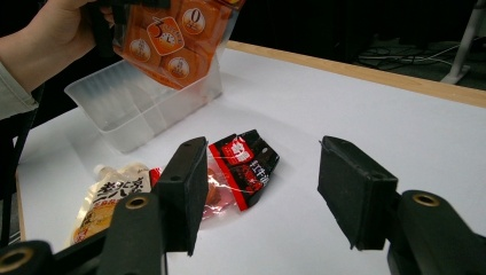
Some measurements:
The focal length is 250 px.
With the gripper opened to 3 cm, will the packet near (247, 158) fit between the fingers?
No.
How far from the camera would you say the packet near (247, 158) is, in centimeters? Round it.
Somewhere near 31 cm.
